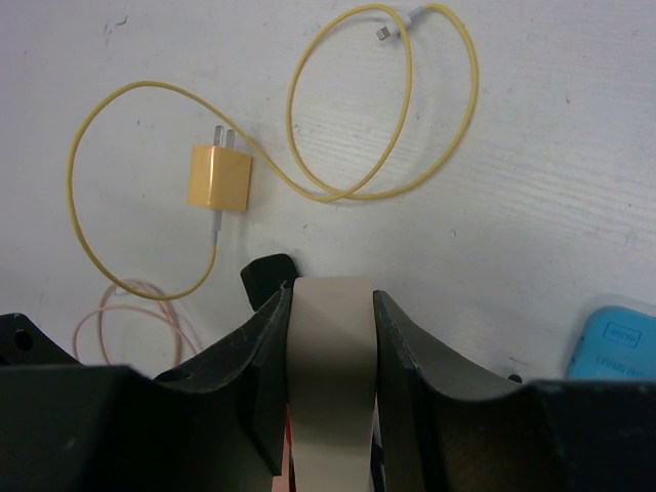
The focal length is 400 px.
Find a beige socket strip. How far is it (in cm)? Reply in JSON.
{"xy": [331, 333], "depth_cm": 11.8}
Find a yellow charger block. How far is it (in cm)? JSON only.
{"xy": [219, 176], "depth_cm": 27.3}
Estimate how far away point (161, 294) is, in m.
0.344
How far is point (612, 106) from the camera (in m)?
0.206
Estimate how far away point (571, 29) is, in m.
0.211
